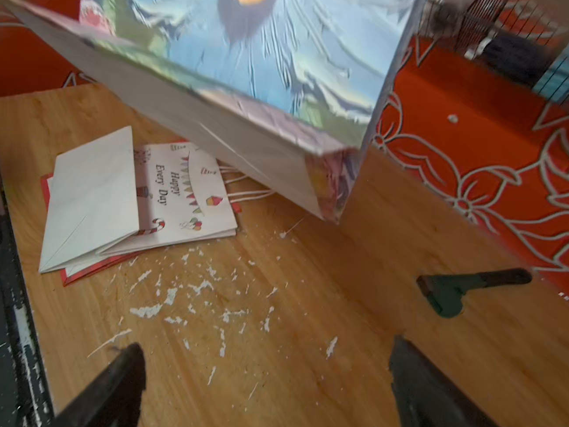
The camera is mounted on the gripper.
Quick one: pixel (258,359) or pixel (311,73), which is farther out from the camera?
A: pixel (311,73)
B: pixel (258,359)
B: pixel (258,359)
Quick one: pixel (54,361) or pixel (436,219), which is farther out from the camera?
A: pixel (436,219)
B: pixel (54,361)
A: pixel (436,219)
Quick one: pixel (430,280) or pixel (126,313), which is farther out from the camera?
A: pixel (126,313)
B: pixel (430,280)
B: pixel (430,280)
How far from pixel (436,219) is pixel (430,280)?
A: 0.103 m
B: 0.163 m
B: 0.163 m
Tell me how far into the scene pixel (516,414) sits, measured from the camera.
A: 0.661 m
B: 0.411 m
B: 0.411 m
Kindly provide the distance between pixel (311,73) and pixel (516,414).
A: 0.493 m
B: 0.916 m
A: 0.493 m
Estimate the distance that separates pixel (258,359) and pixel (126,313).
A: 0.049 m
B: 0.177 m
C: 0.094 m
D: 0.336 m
B: 0.177 m
